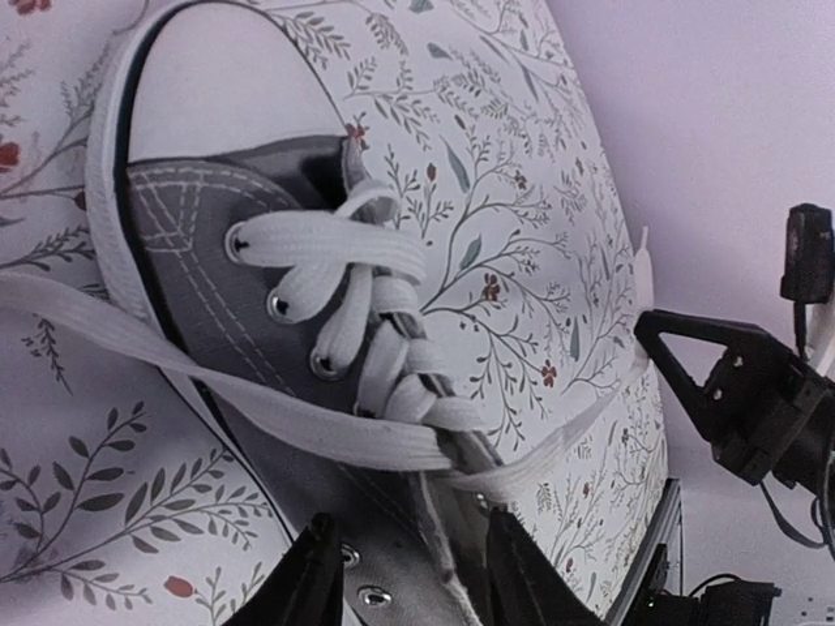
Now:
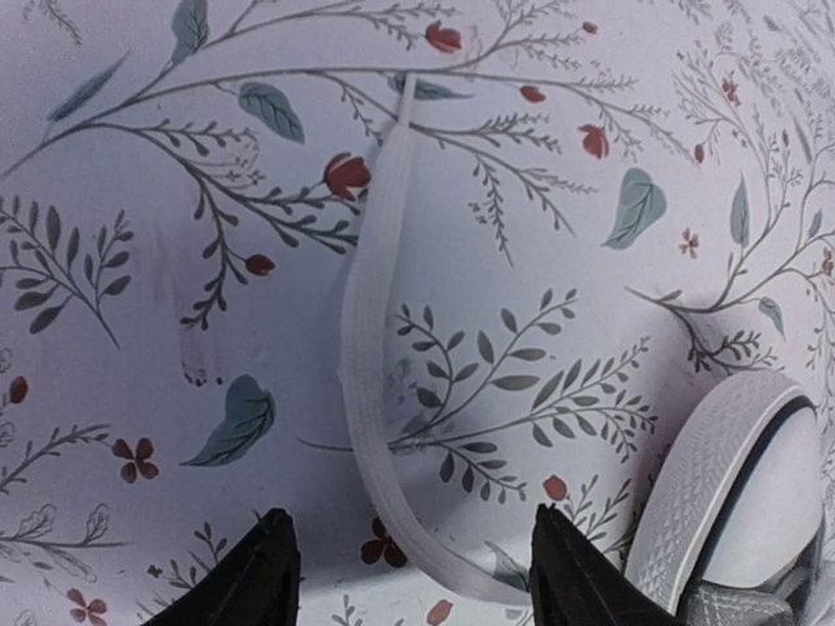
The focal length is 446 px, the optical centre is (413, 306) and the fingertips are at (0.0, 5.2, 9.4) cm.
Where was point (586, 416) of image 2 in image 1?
[185, 518]
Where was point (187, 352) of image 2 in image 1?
out of view
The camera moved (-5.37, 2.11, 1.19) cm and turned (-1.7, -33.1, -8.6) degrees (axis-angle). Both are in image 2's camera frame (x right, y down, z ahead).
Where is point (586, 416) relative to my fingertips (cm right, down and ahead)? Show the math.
In image 1: (185, 518)
Lens distortion: too large to triangulate
Estimated depth ≈ 11.9 cm
Right of the camera ≈ 5.0 cm
Down from the camera ≈ 3.2 cm
Offset = (right, down, depth) - fingertips = (5.0, 3.2, 11.9) - (0.0, 5.2, 9.4) = (5.0, -2.0, 2.5) cm
If I closed now, would that point be between the fingertips? no
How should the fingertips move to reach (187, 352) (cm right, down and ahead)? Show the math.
In image 1: out of view, so can't triangulate
Estimated depth ≈ 9.5 cm
Right of the camera ≈ -5.3 cm
Down from the camera ≈ 1.1 cm
Offset = (right, down, depth) - fingertips = (-5.3, 1.1, 9.5) - (0.0, 5.2, 9.4) = (-5.3, -4.1, 0.1) cm
If I closed now, would that point be between the fingertips? no
